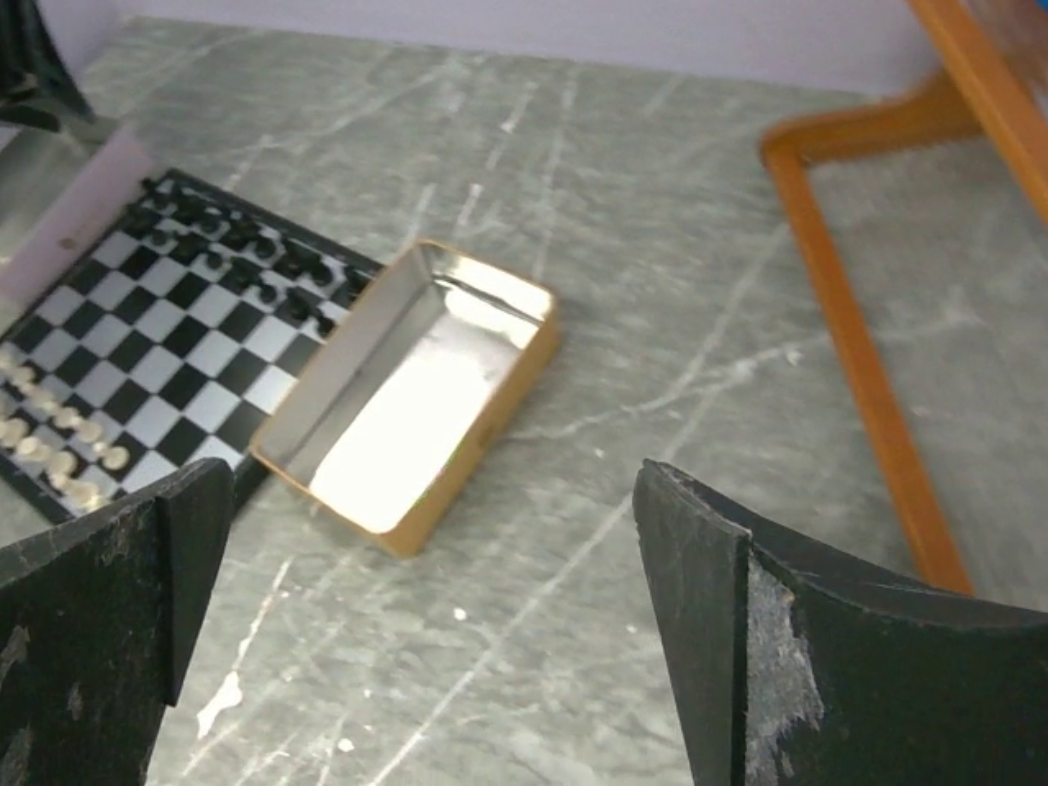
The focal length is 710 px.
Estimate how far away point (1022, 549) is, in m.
0.374
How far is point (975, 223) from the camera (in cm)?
47.3
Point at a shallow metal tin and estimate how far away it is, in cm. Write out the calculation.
Location: (418, 377)
Edge pixels: (327, 506), (493, 267)
Apparent size = √((493 − 327)² + (506 − 267)²) = 291 px
Physical size ≈ 19.3 cm
Depth = focal length × physical size / apparent size = 710 × 19.3 / 291 = 47.1 cm
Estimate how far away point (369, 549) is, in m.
0.445
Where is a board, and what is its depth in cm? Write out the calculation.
Location: (130, 383)
Edge pixels: (32, 503), (287, 221)
Apparent size = √((287 − 32)² + (503 − 221)²) = 380 px
Physical size ≈ 27.9 cm
Depth = focal length × physical size / apparent size = 710 × 27.9 / 380 = 52.1 cm
